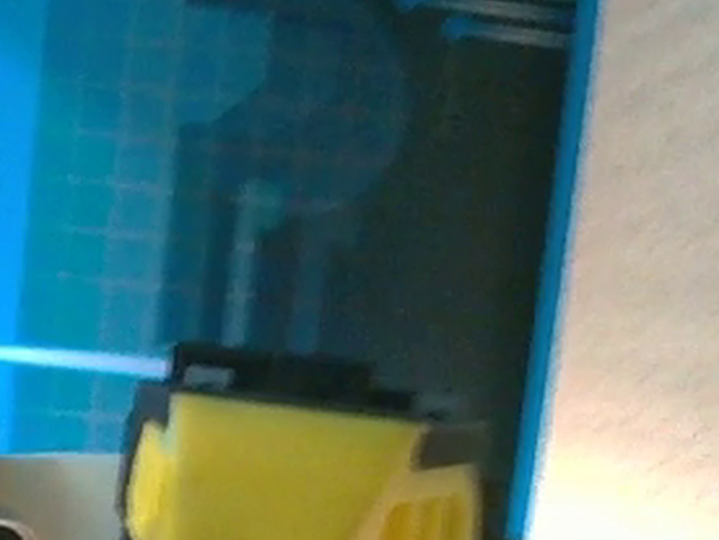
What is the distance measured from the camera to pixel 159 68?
2.629 feet

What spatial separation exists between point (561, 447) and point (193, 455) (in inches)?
25.31

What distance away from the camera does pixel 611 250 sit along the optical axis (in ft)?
2.335

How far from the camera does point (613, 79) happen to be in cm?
75.4

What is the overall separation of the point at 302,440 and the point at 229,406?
12mm

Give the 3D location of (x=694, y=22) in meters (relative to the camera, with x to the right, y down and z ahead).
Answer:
(0.193, -0.142, 0.652)

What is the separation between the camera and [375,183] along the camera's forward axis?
0.831m

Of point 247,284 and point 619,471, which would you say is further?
point 247,284

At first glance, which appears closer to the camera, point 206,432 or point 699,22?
point 206,432

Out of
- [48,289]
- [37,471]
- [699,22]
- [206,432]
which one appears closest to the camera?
[206,432]

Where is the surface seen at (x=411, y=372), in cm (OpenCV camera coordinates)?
(4.0, 8.4, 83.3)

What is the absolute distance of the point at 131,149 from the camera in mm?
794

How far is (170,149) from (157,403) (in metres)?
0.665

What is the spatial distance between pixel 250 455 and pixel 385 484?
0.017 metres

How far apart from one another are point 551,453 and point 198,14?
16.83 inches

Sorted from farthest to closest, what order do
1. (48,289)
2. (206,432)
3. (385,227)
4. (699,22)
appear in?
1. (385,227)
2. (48,289)
3. (699,22)
4. (206,432)

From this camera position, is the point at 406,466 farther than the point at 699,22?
No

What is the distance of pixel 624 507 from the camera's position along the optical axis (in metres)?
0.633

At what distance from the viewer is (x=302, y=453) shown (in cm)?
12.9

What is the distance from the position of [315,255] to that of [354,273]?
1.36 inches

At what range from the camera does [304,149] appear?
0.821m

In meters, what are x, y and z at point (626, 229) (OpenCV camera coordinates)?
(0.169, -0.023, 0.695)

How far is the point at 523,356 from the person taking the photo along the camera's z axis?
852 millimetres
